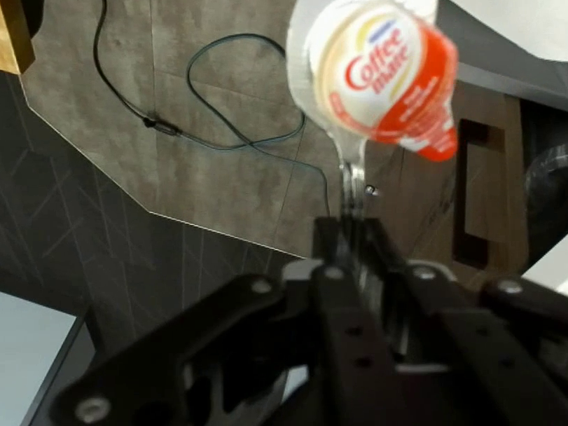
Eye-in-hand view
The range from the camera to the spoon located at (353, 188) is 6.5 inches.
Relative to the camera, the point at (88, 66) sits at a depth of 58.4 inches.
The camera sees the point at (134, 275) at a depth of 96.5 inches.
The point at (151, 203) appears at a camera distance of 76.4 inches.
